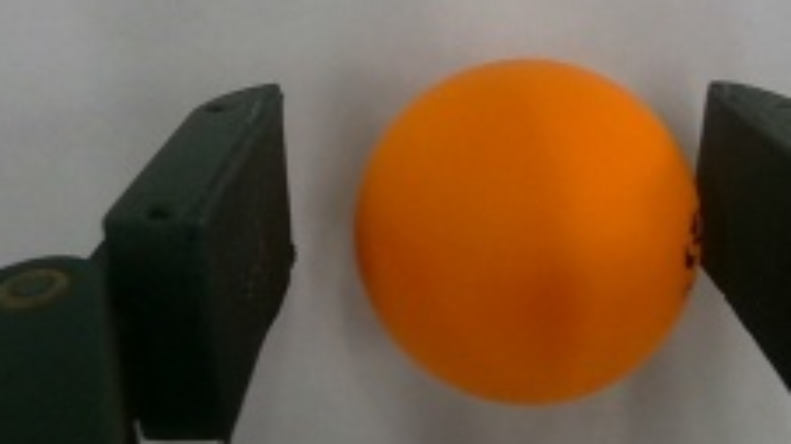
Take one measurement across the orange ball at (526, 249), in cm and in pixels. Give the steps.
Real size ≈ 3.5 cm
Endpoints: (526, 61), (526, 400)
Size in pixels = 400 - 61 = 339 px
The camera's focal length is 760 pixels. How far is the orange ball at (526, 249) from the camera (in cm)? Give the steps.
Depth = focal length × real size / size in pixels = 760 × 3.5 / 339 = 7.8 cm
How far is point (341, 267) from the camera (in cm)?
11.0
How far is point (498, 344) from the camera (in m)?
0.081
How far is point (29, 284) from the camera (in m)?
0.068
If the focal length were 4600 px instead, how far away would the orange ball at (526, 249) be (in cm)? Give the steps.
Depth = focal length × real size / size in pixels = 4600 × 3.5 / 339 = 47.5 cm
